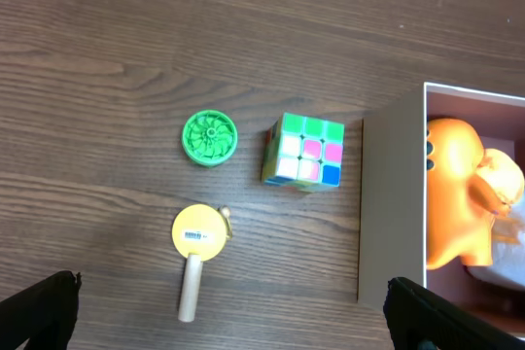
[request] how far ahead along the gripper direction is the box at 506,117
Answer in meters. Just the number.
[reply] 0.215
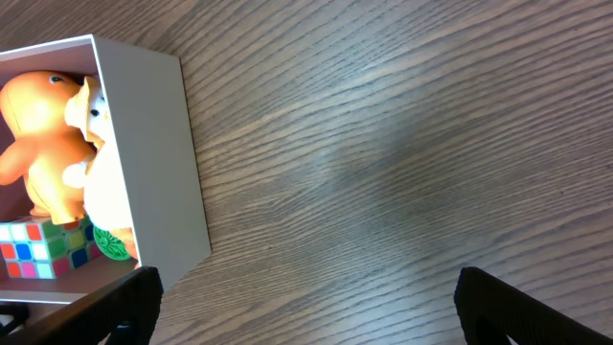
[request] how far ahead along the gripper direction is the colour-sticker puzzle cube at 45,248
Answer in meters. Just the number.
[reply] 0.153
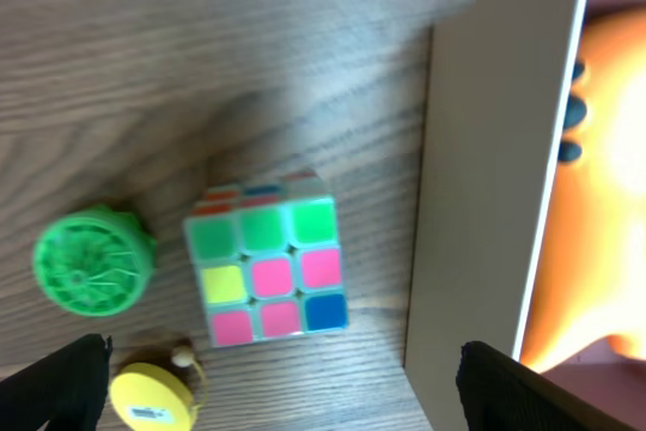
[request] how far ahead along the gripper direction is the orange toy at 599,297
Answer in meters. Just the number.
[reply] 0.053
